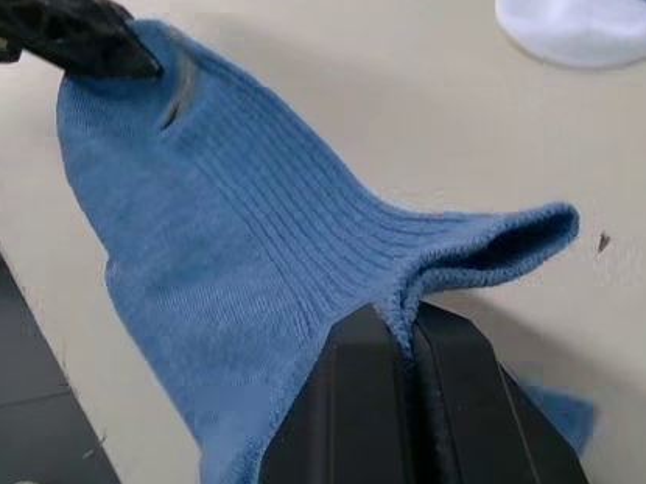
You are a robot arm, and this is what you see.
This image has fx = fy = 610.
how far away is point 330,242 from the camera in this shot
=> 0.144 m.
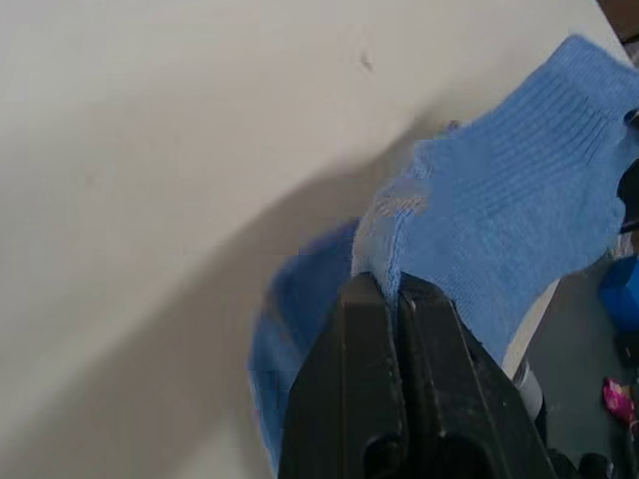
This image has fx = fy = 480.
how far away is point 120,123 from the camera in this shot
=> 0.142 m.
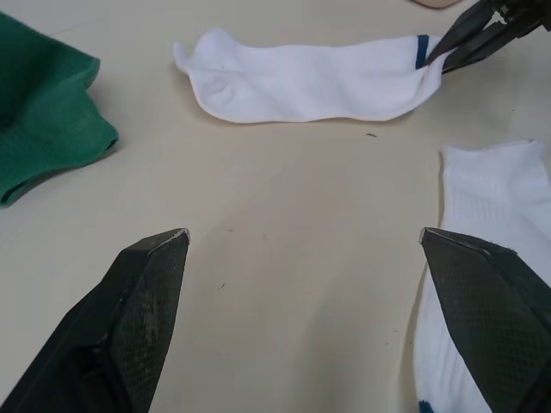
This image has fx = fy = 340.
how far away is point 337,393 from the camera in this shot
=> 0.130 m.
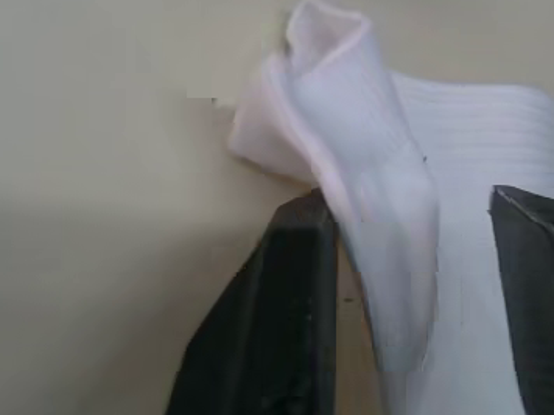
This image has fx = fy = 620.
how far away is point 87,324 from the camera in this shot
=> 0.086 m.
